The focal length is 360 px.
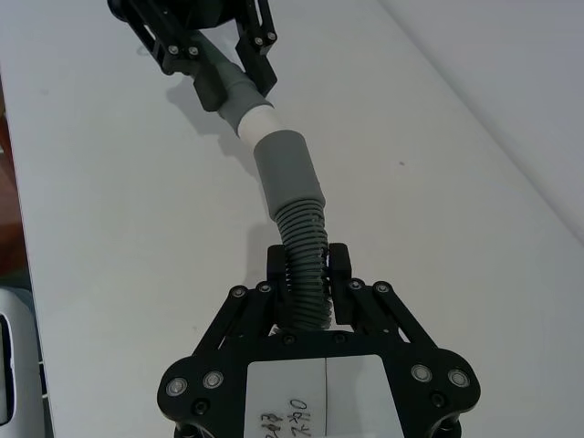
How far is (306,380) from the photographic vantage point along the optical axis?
103 mm

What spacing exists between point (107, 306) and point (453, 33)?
1.598ft

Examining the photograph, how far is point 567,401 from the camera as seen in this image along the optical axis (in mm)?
274

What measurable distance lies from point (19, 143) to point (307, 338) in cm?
28.7

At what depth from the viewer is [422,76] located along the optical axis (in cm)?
43.1

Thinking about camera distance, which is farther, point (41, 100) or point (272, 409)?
point (41, 100)

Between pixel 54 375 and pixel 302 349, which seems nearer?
pixel 302 349

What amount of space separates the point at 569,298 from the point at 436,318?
140 mm

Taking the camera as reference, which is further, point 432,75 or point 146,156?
point 432,75

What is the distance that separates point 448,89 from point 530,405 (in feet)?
1.111

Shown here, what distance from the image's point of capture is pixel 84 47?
13.49 inches

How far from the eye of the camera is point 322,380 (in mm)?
103

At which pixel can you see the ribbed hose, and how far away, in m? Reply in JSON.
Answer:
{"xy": [306, 265], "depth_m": 0.165}

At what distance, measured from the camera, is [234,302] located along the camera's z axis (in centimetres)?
14.3

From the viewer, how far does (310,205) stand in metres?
0.172

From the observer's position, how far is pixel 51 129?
0.289 meters

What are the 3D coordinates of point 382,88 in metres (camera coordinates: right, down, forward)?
(0.101, -0.149, 0.407)

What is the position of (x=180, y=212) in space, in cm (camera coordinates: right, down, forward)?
(-8.8, -0.5, 27.8)
